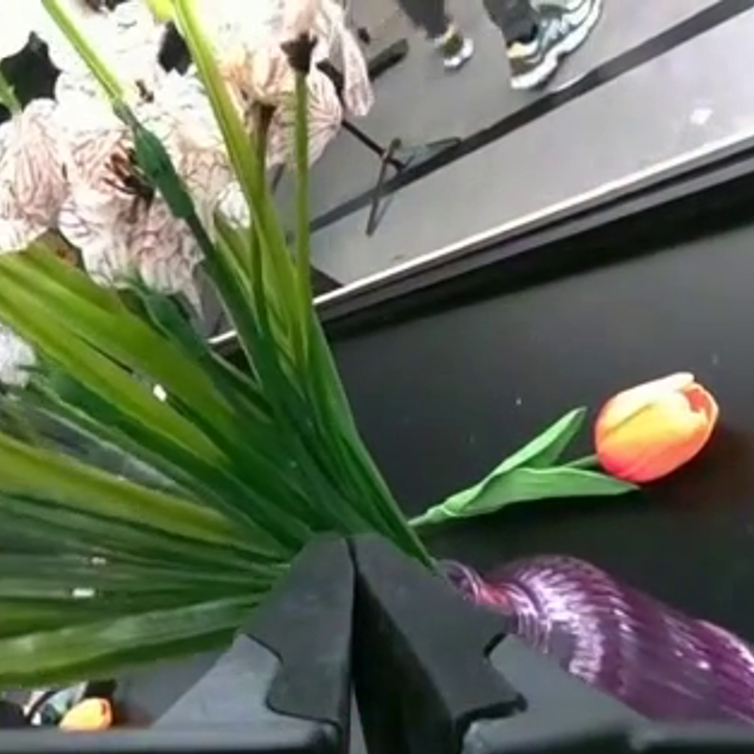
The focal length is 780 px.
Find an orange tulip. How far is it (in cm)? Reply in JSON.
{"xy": [659, 419], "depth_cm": 28.8}
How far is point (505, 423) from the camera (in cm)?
39.4
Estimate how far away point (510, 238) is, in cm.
42.6
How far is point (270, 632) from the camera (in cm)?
7.5
